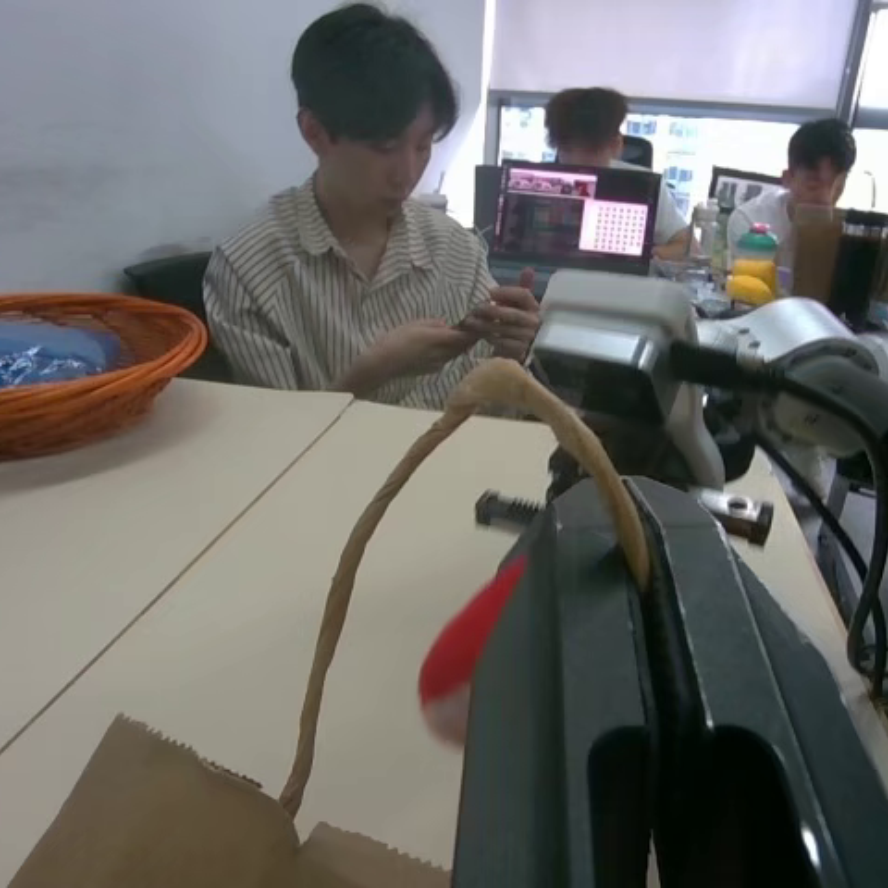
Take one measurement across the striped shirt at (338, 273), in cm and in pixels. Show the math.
Actual size: about 35.8 cm
Endpoints: (216, 342), (444, 215)
Apparent size = sqrt((444 - 216)^2 + (342 - 215)^2) = 261 px
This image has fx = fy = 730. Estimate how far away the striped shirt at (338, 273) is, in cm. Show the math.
Depth = focal length * actual size / apparent size = 730 * 35.8 / 261 = 100.1 cm
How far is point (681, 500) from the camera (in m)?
0.082
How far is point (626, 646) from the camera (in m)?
0.062
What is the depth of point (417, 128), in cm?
88.3
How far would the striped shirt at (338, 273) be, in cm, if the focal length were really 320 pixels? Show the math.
Depth = focal length * actual size / apparent size = 320 * 35.8 / 261 = 43.9 cm
